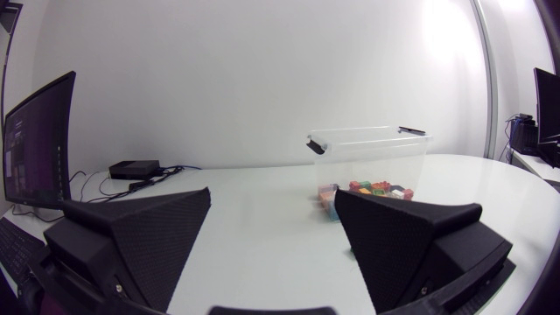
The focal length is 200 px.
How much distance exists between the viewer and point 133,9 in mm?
663

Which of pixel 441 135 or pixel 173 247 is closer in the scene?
pixel 173 247

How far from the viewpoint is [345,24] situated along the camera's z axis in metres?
0.690

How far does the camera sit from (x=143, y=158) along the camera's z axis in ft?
2.729

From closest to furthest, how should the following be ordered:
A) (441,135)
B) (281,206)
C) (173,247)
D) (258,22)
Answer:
1. (173,247)
2. (281,206)
3. (258,22)
4. (441,135)

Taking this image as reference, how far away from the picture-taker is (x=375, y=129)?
1.685 ft

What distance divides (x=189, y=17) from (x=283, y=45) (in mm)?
443

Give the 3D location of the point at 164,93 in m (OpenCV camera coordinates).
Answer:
(-0.476, -0.219, 0.765)

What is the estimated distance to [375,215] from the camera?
0.210 ft

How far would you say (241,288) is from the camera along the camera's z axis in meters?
0.232

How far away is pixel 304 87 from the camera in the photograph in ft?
2.474

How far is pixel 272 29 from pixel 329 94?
35.3cm

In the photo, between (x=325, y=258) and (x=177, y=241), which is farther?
(x=325, y=258)

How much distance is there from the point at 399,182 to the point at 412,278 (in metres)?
0.419

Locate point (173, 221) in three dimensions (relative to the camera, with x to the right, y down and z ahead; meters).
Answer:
(-0.038, 0.031, 0.067)

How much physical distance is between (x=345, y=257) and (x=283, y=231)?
0.140 metres

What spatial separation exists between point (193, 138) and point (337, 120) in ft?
1.996

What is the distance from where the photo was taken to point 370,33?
0.692 m

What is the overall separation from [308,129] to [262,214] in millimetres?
443

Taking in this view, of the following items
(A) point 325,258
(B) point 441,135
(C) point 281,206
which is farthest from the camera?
(B) point 441,135

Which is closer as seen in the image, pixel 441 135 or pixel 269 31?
pixel 269 31

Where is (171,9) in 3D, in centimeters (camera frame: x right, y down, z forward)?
(-46.2, -61.8, 67.9)

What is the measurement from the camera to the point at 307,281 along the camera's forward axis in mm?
239
